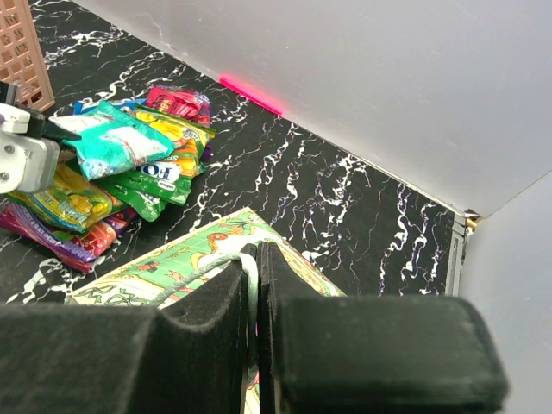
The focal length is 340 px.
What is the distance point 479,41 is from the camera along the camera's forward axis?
1.734 ft

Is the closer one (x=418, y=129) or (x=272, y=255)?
(x=272, y=255)

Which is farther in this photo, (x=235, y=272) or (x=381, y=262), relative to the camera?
(x=381, y=262)

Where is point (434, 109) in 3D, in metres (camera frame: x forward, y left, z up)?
(0.622, -0.291, 0.185)

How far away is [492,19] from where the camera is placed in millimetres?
504

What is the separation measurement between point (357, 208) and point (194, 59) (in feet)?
1.58

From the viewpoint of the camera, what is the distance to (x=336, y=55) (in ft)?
2.06

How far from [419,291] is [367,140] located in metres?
0.32

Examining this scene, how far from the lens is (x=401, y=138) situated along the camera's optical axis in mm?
682

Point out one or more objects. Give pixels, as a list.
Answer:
- bag (164,271)

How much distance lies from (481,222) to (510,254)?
168 millimetres

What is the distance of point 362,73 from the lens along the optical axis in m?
0.63

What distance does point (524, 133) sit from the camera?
1.917 ft

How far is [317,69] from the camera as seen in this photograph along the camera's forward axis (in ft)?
2.16

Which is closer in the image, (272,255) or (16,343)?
(16,343)

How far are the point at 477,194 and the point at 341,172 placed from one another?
0.29 m

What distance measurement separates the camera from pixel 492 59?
53.6 centimetres

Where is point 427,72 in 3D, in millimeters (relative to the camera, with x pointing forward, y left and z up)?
(588, -263, 240)
